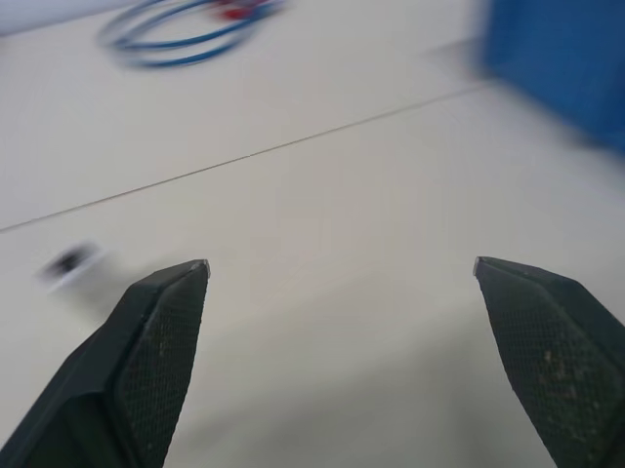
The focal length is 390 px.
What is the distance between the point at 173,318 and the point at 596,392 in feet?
0.244

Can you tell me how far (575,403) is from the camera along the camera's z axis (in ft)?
0.210

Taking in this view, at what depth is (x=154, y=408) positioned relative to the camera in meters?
0.067

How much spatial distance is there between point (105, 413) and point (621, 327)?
0.272 feet

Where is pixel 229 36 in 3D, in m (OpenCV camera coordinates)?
(-0.076, -0.184, 0.352)

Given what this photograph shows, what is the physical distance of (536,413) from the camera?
0.075 metres

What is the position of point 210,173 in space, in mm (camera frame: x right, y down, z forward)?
(-62, -38, 233)

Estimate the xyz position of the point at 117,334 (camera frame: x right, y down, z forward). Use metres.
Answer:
(-0.032, 0.017, 0.063)

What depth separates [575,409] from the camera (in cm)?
6.4

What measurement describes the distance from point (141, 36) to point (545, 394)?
445 millimetres

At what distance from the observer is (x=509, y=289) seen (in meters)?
0.085

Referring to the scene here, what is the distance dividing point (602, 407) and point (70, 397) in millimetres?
80

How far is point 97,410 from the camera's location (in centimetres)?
5.6

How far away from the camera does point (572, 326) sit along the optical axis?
0.064 meters

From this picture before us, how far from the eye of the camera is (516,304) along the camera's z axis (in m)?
0.082

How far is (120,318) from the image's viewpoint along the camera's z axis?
67 millimetres
